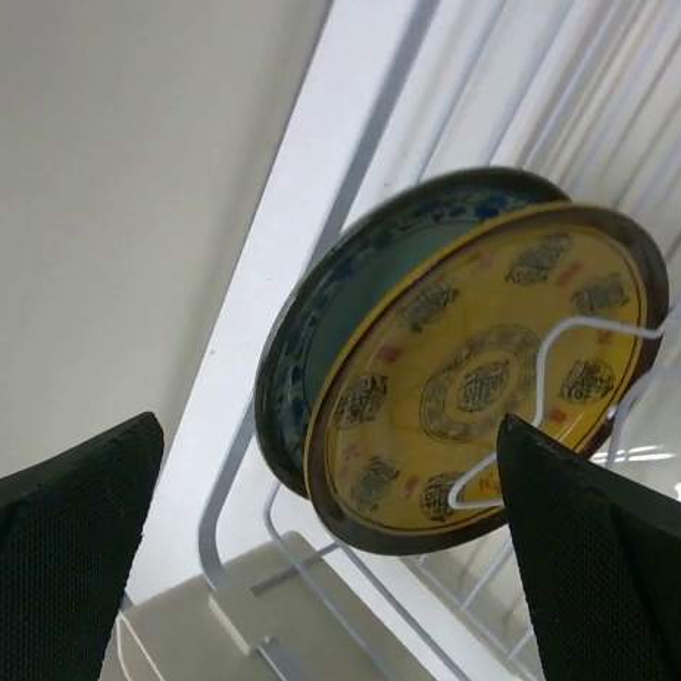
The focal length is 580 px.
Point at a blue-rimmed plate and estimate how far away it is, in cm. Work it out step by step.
Location: (305, 331)
Edges: (257, 434), (490, 166)
Span in the image = √((490 − 257)² + (434 − 166)²) = 355 px
True span ≈ 11.6 cm
Depth = focal length × true span ÷ span in the image = 580 × 11.6 ÷ 355 = 19.0 cm
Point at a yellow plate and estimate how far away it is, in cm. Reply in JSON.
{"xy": [489, 375], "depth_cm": 21.8}
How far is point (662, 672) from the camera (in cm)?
7.0
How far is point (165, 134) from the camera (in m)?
0.37
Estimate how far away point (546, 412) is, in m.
0.25
